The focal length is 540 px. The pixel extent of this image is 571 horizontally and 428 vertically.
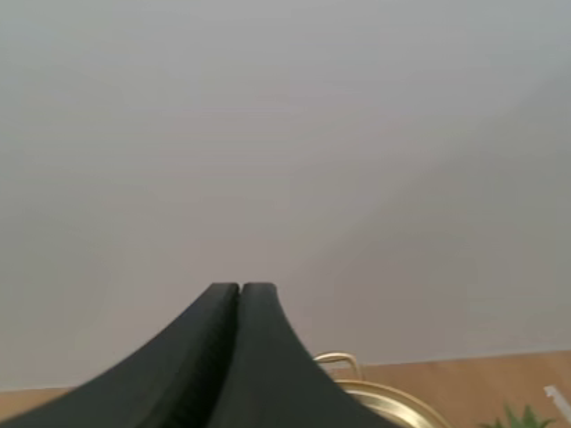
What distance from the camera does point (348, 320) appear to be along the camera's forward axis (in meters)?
0.593

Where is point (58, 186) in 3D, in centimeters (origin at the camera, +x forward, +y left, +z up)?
(51.7, 21.6, 2.7)

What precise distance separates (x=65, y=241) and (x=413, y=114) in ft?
1.188

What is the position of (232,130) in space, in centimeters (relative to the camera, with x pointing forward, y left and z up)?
(50.4, 5.0, 7.9)

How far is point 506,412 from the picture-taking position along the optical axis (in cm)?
53.7

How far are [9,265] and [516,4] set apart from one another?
55.0 centimetres

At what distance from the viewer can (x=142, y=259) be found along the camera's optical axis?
1.811 feet

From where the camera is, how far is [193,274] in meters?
0.562

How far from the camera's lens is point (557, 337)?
616 mm

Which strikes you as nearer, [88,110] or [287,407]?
[287,407]

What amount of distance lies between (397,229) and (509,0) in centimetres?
24.4

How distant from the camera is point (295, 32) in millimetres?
473

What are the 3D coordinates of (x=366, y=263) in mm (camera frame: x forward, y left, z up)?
(568, -85, -51)

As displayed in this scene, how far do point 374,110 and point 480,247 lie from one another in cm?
19.1

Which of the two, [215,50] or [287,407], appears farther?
[215,50]

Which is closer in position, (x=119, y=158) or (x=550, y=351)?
(x=119, y=158)

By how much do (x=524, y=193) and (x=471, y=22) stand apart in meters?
0.185

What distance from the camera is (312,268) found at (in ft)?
1.857

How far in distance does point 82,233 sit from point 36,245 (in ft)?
0.156

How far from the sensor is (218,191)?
52.8 cm

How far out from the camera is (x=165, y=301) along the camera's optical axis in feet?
1.877

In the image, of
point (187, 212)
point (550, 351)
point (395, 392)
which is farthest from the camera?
point (550, 351)

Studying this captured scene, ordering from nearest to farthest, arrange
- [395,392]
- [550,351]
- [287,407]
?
[287,407] < [395,392] < [550,351]
